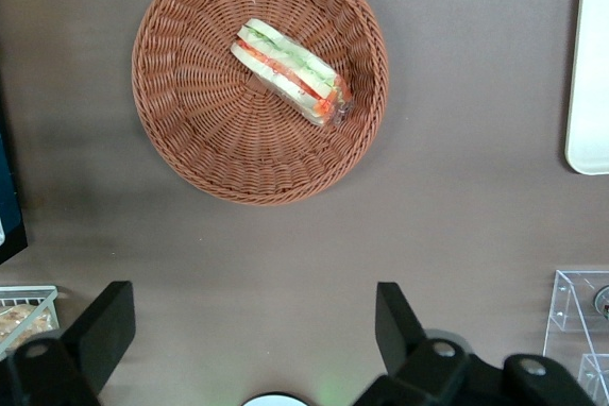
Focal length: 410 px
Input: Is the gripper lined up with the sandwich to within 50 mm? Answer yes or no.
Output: No.
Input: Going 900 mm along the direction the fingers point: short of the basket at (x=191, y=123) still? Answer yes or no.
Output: No.
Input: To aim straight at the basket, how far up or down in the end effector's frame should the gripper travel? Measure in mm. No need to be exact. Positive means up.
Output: 33
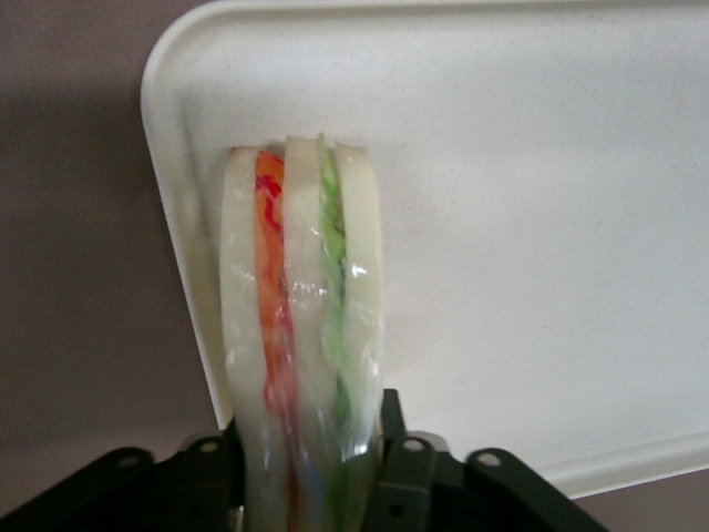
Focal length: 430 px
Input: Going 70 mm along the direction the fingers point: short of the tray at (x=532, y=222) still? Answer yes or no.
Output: No.
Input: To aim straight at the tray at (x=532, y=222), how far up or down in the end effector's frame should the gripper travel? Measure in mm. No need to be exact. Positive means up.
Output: 69
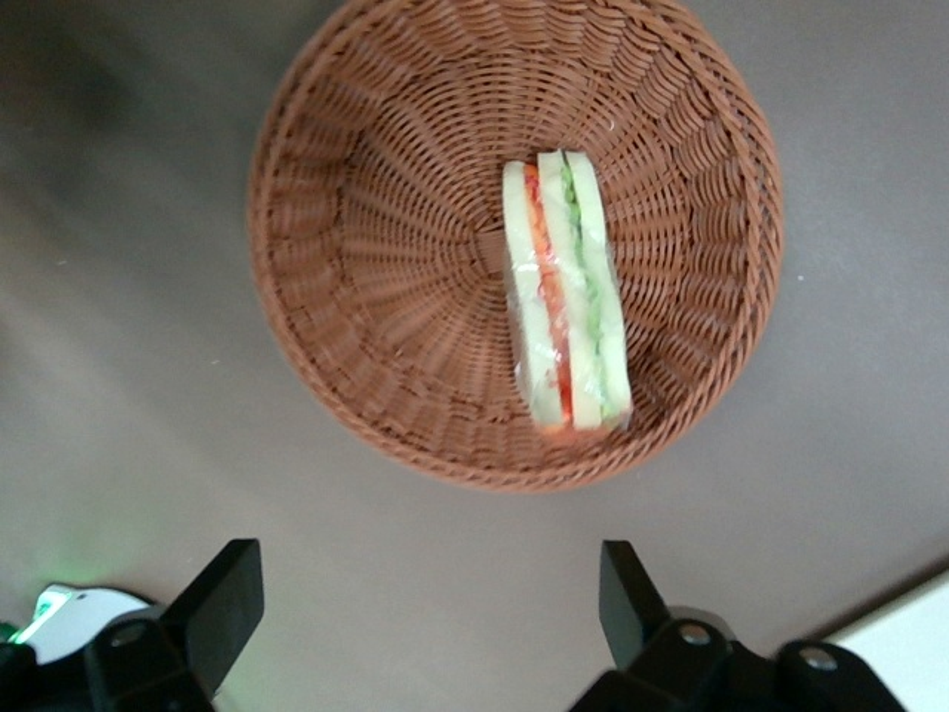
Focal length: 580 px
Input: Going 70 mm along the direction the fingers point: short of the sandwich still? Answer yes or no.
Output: Yes.
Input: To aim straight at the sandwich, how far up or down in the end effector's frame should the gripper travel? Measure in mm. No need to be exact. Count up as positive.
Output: 64
